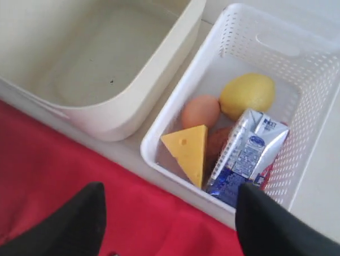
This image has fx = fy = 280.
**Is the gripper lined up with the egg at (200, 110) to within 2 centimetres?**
no

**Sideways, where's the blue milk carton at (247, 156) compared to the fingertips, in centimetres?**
7.7 centimetres right

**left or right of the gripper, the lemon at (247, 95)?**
right

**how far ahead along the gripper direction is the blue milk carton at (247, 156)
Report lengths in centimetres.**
14.6 centimetres

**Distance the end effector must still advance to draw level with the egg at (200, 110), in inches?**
8.4 inches

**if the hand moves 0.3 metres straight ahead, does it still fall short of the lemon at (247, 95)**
no

